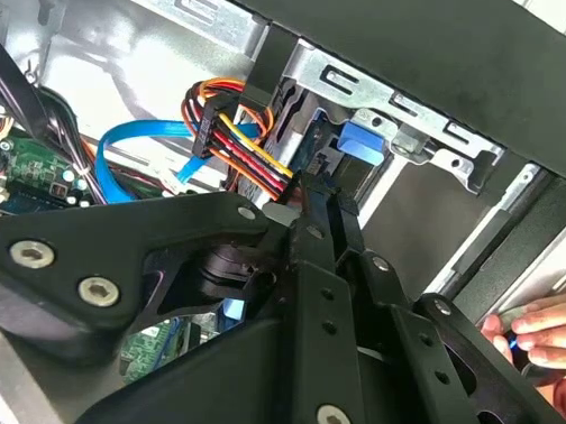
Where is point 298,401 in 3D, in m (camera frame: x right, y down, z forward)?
(0.002, 0.027, 0.063)

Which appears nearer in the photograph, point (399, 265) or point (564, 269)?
point (399, 265)

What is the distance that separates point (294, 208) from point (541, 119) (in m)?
0.086

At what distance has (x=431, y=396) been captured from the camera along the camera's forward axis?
0.245 ft

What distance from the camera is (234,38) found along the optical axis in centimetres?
13.3

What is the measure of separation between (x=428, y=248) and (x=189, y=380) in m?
0.182

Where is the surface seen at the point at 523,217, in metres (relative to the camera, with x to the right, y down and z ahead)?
(0.090, 0.002, 0.164)

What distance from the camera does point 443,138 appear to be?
153mm

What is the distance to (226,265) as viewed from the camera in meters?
0.109

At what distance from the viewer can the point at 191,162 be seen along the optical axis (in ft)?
0.846

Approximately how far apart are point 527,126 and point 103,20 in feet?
0.829

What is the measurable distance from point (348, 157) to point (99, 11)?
20.5cm

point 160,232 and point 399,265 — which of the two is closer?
point 160,232

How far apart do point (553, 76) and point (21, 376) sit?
15.8cm

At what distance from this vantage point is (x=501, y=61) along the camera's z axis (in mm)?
136

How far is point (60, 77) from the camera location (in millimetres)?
299

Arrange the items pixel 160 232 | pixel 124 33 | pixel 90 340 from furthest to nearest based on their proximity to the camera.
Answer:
pixel 124 33, pixel 160 232, pixel 90 340

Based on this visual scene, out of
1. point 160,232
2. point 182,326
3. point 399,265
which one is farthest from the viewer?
point 182,326

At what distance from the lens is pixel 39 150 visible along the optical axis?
30.5 centimetres

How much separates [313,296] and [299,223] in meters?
0.036

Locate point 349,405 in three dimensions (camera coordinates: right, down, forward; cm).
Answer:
(1.0, 3.0, 6.6)

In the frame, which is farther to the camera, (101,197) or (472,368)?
(101,197)

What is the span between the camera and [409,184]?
278 millimetres
